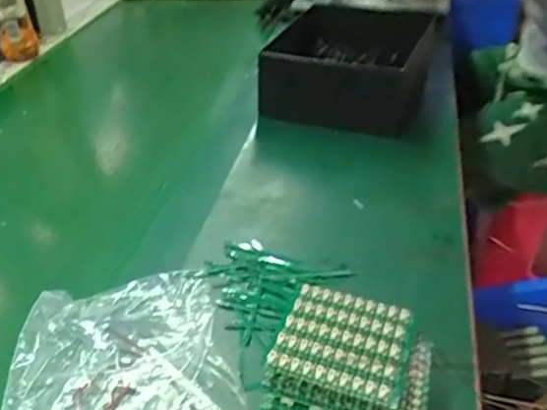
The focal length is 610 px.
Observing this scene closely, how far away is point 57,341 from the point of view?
456 millimetres

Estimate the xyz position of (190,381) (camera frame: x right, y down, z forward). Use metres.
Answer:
(-0.060, 0.128, 0.437)

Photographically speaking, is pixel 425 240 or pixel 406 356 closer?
pixel 406 356

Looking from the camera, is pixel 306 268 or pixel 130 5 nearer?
pixel 306 268

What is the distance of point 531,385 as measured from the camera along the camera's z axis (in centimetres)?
89.1

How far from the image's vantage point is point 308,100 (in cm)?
87.3

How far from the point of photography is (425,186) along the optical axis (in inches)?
34.36

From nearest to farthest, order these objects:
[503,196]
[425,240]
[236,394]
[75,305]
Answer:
[236,394] < [75,305] < [425,240] < [503,196]

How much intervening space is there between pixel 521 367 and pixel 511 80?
0.874 m

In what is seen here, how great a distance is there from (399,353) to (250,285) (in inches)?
6.91

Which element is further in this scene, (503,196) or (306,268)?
(503,196)

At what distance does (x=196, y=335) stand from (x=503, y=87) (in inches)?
52.32

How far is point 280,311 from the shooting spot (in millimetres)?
509

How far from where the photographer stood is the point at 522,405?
0.888m

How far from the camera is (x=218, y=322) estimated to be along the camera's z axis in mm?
494

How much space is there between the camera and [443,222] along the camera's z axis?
90.0 centimetres

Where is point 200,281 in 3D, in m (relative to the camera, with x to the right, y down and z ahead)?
(-0.064, 0.067, 0.527)

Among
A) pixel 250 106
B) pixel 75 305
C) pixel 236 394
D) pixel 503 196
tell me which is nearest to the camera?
pixel 236 394

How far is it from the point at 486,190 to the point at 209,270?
0.838 metres

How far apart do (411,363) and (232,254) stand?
22.9 centimetres

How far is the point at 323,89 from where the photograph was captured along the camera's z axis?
0.838 meters

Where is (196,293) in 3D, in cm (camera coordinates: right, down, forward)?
(-6.6, 7.6, 51.8)

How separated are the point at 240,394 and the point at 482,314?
57.6 centimetres
